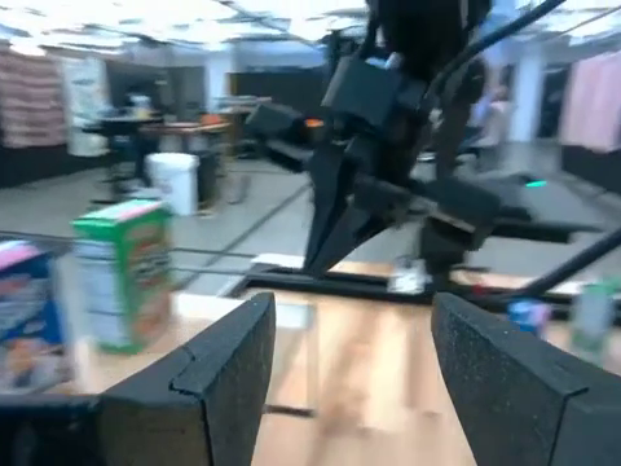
1. What gripper opening do I need for the green box at (122, 244), in centimeters?
7.3 centimetres
2. How far does the green box at (122, 244) extend at its longest, in centimeters?
13.0 centimetres
3. Looking at this photo, what's the depth of the green box at (122, 244), in centimeters?
34.1 centimetres
